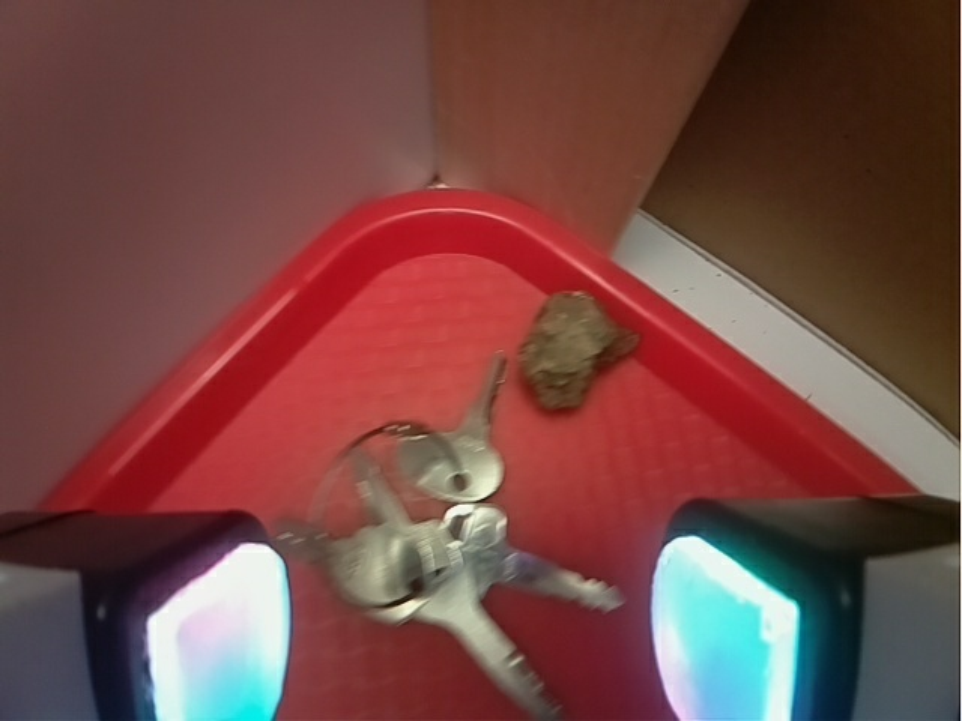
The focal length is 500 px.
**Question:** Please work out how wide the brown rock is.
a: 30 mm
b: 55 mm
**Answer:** a

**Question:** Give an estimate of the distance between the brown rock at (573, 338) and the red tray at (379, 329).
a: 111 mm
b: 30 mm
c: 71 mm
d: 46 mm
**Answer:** c

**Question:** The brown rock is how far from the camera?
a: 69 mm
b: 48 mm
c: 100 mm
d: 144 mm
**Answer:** d

